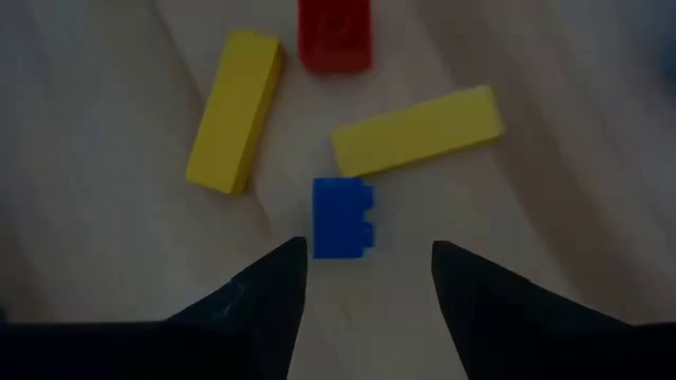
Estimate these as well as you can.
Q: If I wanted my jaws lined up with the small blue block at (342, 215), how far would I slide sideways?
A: 1.0cm left.
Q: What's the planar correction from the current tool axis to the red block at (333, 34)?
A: 1.5cm left and 6.7cm up.
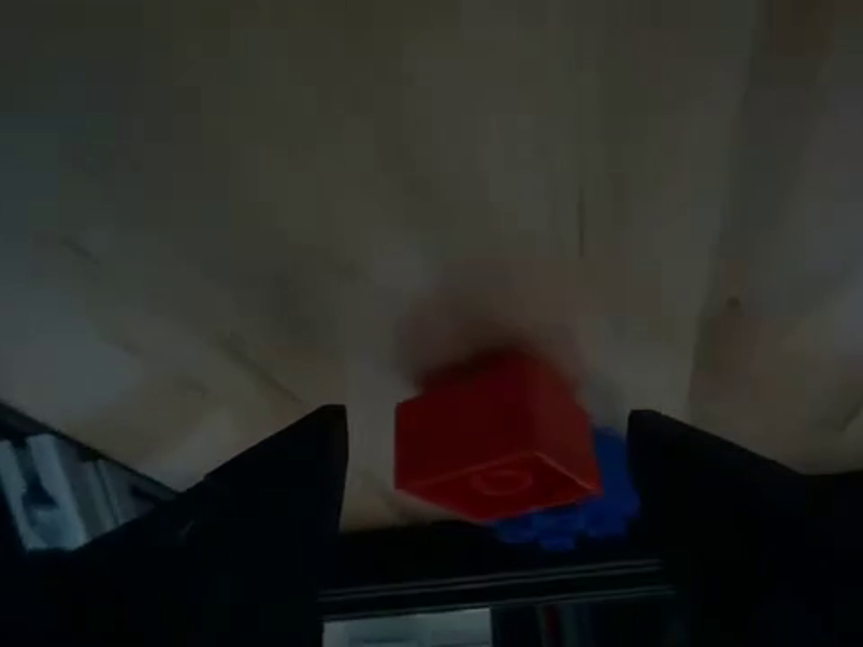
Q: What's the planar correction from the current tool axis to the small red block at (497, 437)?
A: 0.1cm right and 0.3cm down.
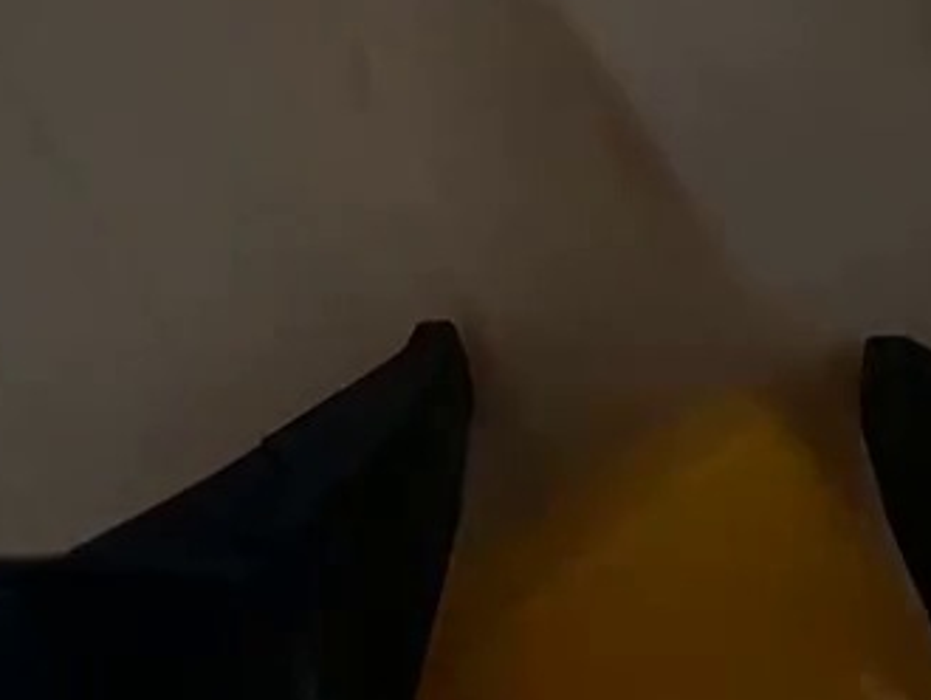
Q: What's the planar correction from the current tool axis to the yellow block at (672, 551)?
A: 0.1cm left and 1.6cm down.
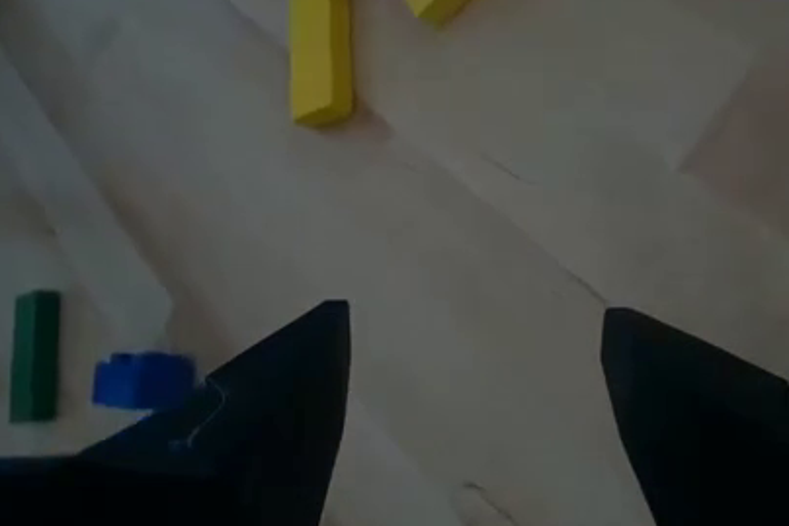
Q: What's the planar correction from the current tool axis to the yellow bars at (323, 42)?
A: 5.5cm left and 3.0cm up.
